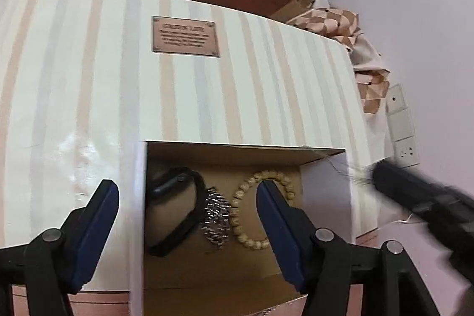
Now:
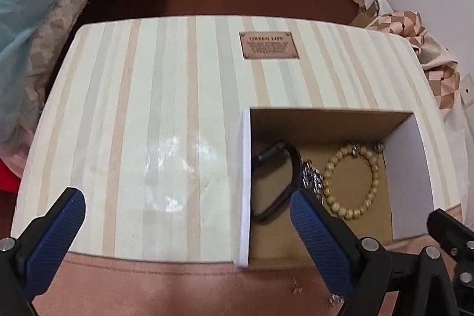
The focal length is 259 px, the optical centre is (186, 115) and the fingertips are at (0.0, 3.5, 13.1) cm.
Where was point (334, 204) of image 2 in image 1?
[241, 236]
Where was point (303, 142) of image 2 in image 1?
[211, 164]
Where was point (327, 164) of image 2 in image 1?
[236, 191]
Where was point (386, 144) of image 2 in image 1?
[307, 171]
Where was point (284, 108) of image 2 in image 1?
[188, 141]
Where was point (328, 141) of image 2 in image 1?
[240, 164]
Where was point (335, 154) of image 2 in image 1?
[247, 181]
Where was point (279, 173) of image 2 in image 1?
[179, 200]
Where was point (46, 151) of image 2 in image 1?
out of view
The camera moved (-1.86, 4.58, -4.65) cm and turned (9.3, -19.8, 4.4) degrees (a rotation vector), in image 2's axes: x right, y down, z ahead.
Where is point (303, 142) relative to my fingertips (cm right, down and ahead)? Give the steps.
In image 1: (211, 164)
Lens distortion: small
Without the rotation = (211, 164) rotated by (-9.3, 19.8, -4.4) degrees = (319, 211)
Parallax in y = 211 - 142 = 69 px
Pixels from centre = 211 - 115 = 96 px
Depth = (focal length * move down - pixels from centre * move ahead) / parallax = (259 * 4.58 - 96 * (-4.65)) / 69 = (1186.22 - (-446.4)) / 69 = 1632.62 / 69 = 23.7 cm
Right of the camera ≈ 11.7 cm
Down from the camera ≈ 2.7 cm
From the fingertips = (right, down, depth) - fingertips = (11.7, 2.7, 23.7) - (0.0, 3.5, 13.1) = (11.7, -0.8, 10.6) cm
Between the fingers? no
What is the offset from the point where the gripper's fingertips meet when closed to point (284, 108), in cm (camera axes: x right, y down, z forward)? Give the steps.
In image 1: (188, 141)
Lens distortion: small
Without the rotation = (188, 141) rotated by (-9.3, 19.8, -4.4) degrees = (287, 184)
Parallax in y = 184 - 108 = 76 px
Pixels from centre = 184 - 115 = 69 px
Depth = (focal length * move down - pixels from centre * move ahead) / parallax = (259 * 4.58 - 69 * (-4.65)) / 76 = (1186.22 - (-320.85)) / 76 = 1507.07 / 76 = 19.8 cm
Right of the camera ≈ 7.9 cm
Down from the camera ≈ -0.6 cm
From the fingertips = (right, down, depth) - fingertips = (7.9, -0.6, 19.8) - (0.0, 3.5, 13.1) = (7.9, -4.1, 6.7) cm
Between the fingers? no
